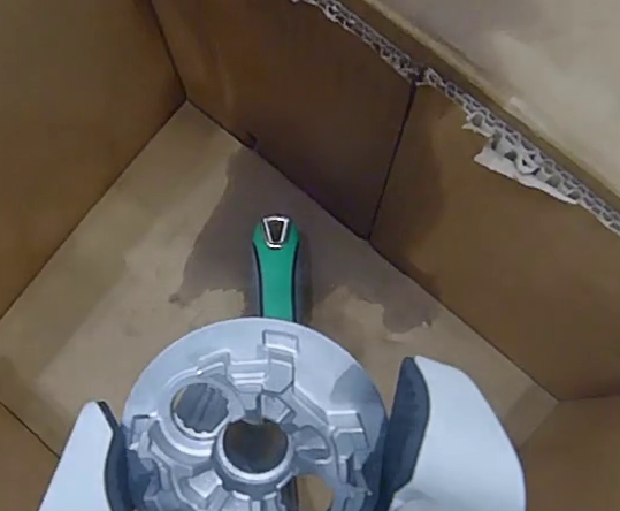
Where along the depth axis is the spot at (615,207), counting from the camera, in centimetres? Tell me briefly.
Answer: The depth of the spot at (615,207) is 16.9 centimetres.
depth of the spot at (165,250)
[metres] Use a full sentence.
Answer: The z-distance from the camera to the spot at (165,250) is 0.340 metres.
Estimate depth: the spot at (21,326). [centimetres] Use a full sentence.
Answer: The estimated depth of the spot at (21,326) from the camera is 32.9 centimetres.
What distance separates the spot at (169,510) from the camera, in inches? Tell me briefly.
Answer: The spot at (169,510) sits 4.4 inches from the camera.
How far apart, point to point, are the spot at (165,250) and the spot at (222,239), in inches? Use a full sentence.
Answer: The actual distance between the spot at (165,250) and the spot at (222,239) is close to 1.4 inches.
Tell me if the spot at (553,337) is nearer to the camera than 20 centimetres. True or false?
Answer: False.
